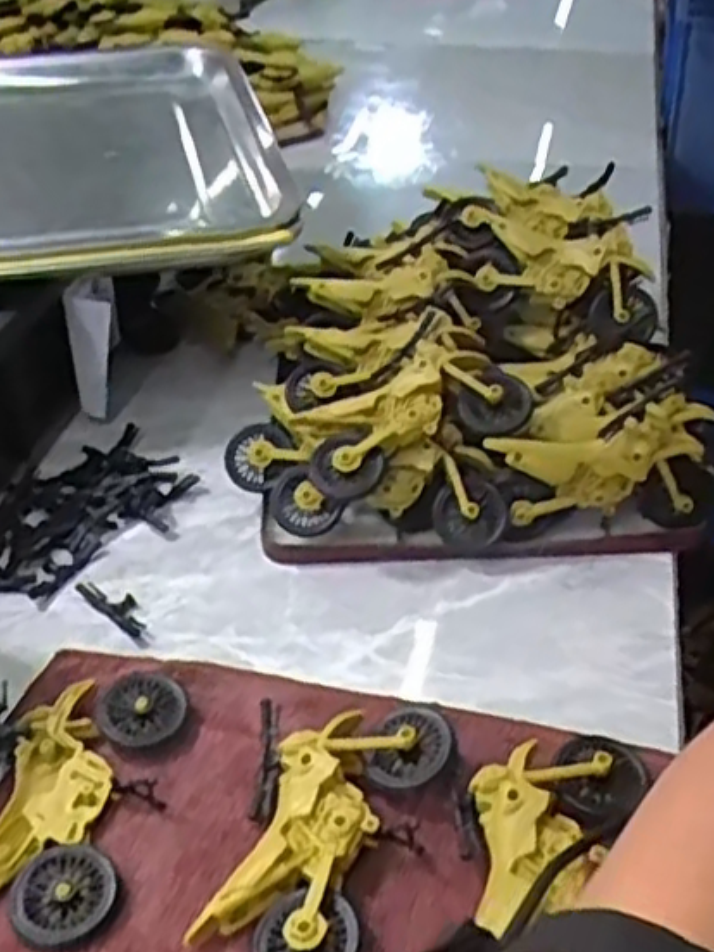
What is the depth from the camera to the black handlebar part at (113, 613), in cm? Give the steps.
Opposite edges: (75, 584), (147, 644)
True size across the line of sight ≈ 4.6 cm
Size in pixels = √((147 − 75)² + (644 − 584)²) = 94 px
Focal length ≈ 1040 px
Distance from the camera = focal length × true size / size in pixels = 1040 × 4.6 / 94 = 50.9 cm
